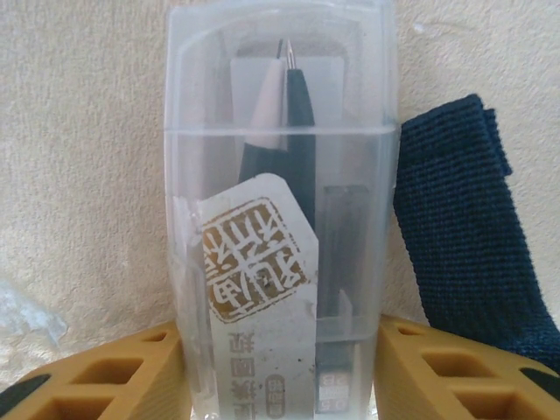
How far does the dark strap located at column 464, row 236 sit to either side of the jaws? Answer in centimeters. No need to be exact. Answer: Right: 4 centimeters.
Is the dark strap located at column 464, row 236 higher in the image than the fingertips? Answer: Yes.
